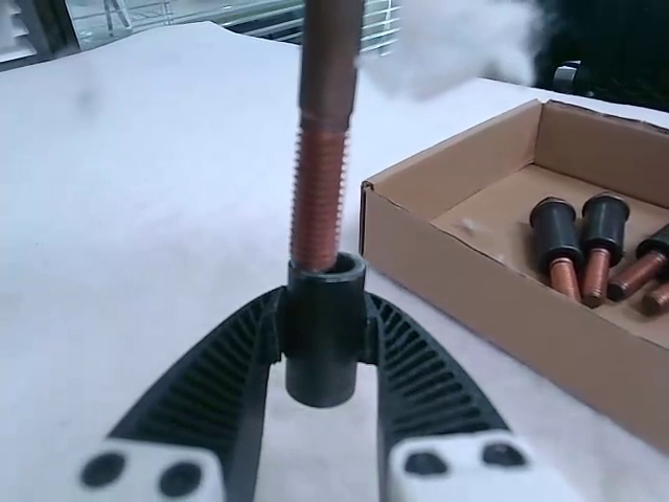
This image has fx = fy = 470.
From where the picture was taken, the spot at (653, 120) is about 37.2cm away.
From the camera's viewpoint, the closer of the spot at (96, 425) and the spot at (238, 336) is the spot at (238, 336).
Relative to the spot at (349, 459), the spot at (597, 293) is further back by 4.1cm.
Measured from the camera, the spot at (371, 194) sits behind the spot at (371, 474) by 5.1cm.
